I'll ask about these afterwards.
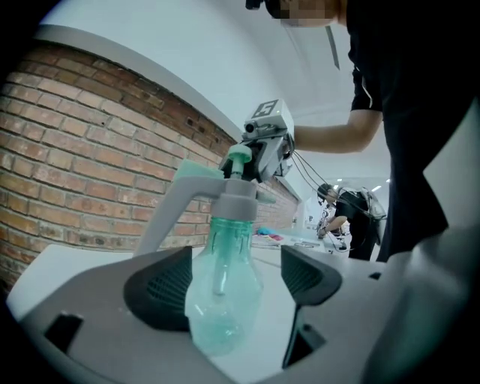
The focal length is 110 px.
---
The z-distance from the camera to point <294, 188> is 178.3 centimeters.
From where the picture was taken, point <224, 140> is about 68.9 centimeters away.
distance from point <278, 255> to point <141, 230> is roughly 67.0 centimeters
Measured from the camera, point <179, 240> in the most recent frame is 46.3 centimeters away.
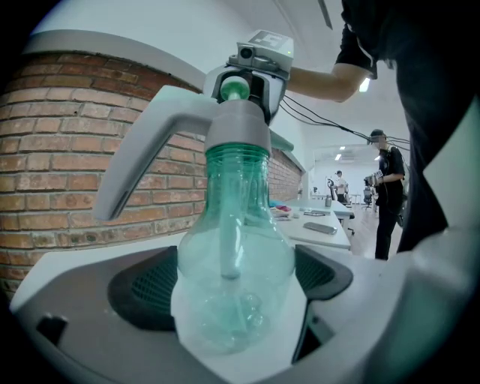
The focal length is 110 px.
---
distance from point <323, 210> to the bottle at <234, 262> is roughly 109.8 centimeters
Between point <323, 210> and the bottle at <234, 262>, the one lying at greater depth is point <323, 210>.
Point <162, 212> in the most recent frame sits 37.9 centimeters from the camera.
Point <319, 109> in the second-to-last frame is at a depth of 159.2 centimeters.
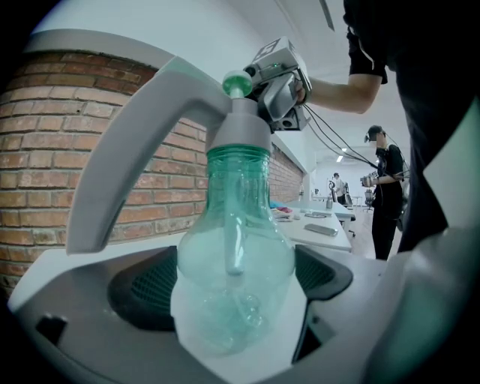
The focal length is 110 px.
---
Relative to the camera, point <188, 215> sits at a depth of 46.7 centimeters.
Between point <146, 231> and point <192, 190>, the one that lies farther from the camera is point <192, 190>.
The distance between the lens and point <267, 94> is 8.6 centimeters.
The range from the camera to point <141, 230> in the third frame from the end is 33.8 centimeters.
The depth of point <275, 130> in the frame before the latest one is 88.8 centimeters.
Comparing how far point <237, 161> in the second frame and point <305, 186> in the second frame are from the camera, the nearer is point <237, 161> in the second frame.
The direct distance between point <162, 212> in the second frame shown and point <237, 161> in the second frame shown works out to 43.0 centimeters.
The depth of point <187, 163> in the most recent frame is 45.7 centimeters.
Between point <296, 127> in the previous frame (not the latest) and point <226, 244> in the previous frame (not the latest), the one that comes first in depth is point <226, 244> in the previous frame (not the latest).
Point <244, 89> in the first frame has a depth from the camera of 60.7 centimeters.
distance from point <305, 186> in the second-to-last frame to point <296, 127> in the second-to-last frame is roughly 153.2 centimeters
